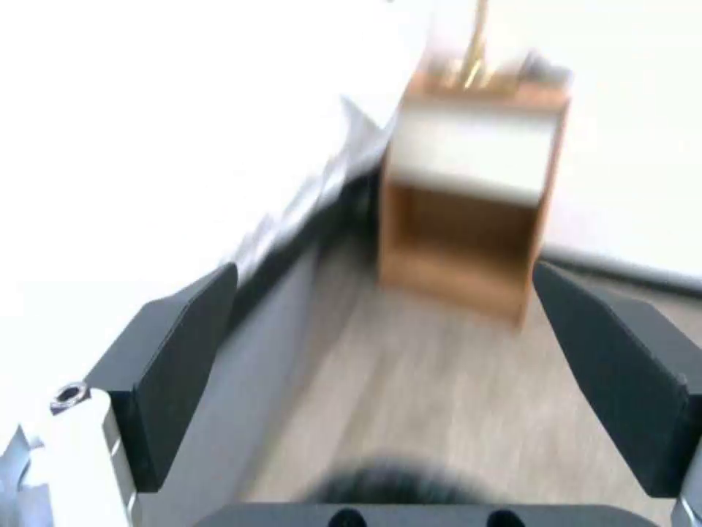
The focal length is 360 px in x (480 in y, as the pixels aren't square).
how far away is the spot at (308, 442) from the spot at (542, 183)
Report lengths in centimetres. Write numbers in words.
sixty-five centimetres
how far away is the spot at (561, 256) from the spot at (58, 245)
Report lengths in centimetres. Write numbers in words.
one hundred twenty-three centimetres
how far away is the spot at (243, 348) from the spot at (126, 69)
Report lengths in centimetres. Write numbers in words.
thirty-six centimetres
Tell me how far into the scene the spot at (561, 256) sits, measured from the camera. Report lengths in centimetres. Write numbers in words.
one hundred twelve centimetres
Say whether the spot at (233, 483) is located less than 100 centimetres from the camera that shot this. (Y/N)
Y
Taking the spot at (58, 245) as the reference, how far behind it is the spot at (542, 183) in depth? Report lengths in centimetres. Write numbers in words.
fifty-five centimetres
